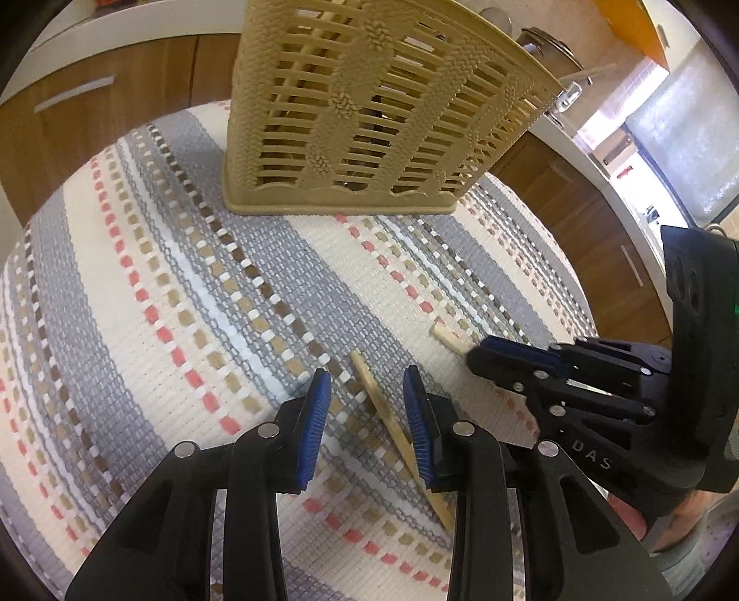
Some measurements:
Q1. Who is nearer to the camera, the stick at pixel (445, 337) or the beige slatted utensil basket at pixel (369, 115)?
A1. From the camera's viewpoint, the closer of the stick at pixel (445, 337) and the beige slatted utensil basket at pixel (369, 115) is the beige slatted utensil basket.

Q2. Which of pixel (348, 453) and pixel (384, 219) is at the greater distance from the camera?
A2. Comparing pixel (348, 453) with pixel (384, 219), the object at greater depth is pixel (384, 219).

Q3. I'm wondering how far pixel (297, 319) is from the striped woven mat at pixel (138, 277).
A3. From the striped woven mat at pixel (138, 277) to pixel (297, 319) it is 3.5 inches.

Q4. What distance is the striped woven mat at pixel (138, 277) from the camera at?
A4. From where the picture was taken, the striped woven mat at pixel (138, 277) is about 4.3 inches away.

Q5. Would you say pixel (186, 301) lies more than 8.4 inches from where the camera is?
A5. nope

